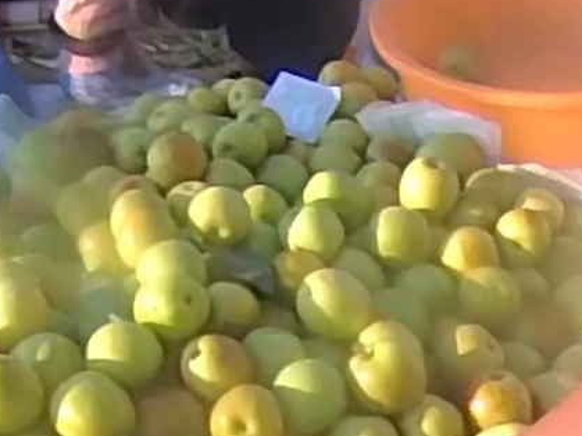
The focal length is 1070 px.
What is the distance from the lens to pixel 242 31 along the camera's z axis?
3.705ft

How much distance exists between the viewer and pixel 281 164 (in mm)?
724

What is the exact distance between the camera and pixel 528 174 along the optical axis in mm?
677

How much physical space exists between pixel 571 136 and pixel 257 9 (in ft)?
1.570

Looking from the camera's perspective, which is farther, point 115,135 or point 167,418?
point 115,135

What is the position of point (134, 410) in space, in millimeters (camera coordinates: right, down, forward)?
(-72, 89, 496)

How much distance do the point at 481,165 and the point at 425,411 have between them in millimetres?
241

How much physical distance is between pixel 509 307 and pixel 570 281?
5.9cm

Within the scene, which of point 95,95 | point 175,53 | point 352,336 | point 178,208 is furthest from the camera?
point 175,53

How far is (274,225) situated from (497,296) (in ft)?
0.470

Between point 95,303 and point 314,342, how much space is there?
119 millimetres

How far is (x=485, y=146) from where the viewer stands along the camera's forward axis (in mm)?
719

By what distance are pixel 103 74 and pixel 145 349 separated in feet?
2.363

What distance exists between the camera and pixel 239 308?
565 mm

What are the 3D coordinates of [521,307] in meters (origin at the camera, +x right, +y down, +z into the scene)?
(0.131, 0.051, 0.605)

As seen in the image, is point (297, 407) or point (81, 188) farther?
point (81, 188)

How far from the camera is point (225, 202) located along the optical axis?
0.621 metres

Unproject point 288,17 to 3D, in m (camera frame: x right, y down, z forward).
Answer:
(-0.003, -0.206, 1.106)

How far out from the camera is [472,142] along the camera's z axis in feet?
2.358

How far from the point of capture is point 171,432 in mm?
505

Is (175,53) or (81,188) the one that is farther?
(175,53)

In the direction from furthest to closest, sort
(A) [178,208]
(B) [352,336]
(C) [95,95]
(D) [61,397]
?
(C) [95,95] → (A) [178,208] → (B) [352,336] → (D) [61,397]

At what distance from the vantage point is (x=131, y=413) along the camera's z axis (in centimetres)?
49.5
